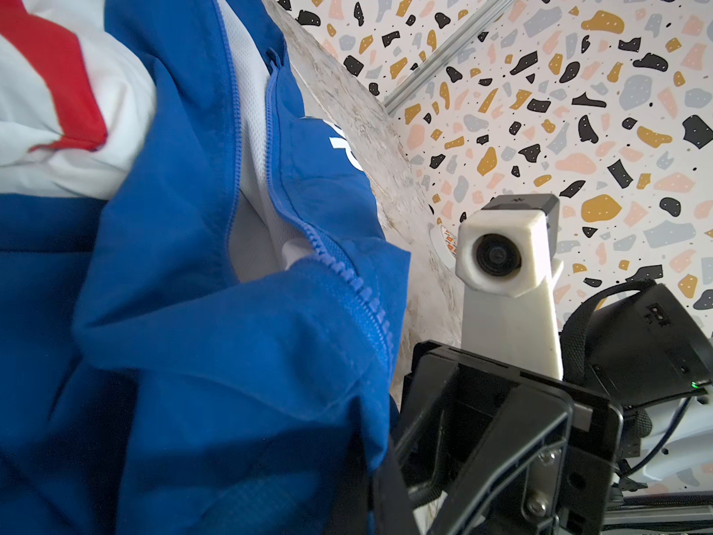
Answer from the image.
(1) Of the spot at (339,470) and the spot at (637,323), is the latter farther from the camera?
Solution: Yes
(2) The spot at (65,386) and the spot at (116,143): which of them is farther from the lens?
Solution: spot at (116,143)
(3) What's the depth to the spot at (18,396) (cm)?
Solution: 9.1
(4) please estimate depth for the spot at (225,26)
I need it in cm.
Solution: 23.7
